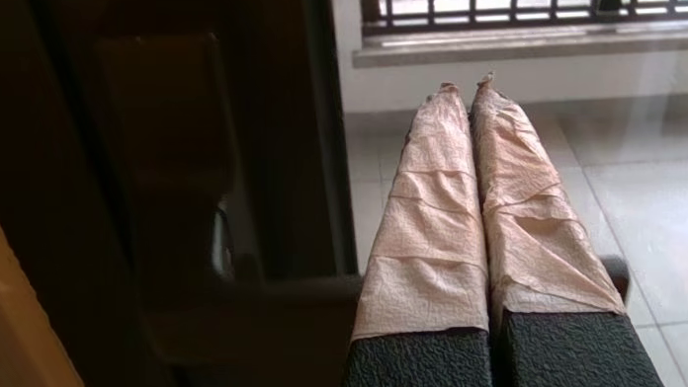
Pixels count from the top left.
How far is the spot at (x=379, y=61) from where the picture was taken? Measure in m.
1.88
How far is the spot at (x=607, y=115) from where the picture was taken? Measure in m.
1.98
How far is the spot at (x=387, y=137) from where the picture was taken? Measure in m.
2.02
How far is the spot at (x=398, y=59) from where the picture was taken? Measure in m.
1.88
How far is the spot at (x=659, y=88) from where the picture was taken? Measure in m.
1.97
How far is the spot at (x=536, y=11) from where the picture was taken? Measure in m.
1.94
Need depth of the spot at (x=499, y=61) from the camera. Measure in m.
1.90
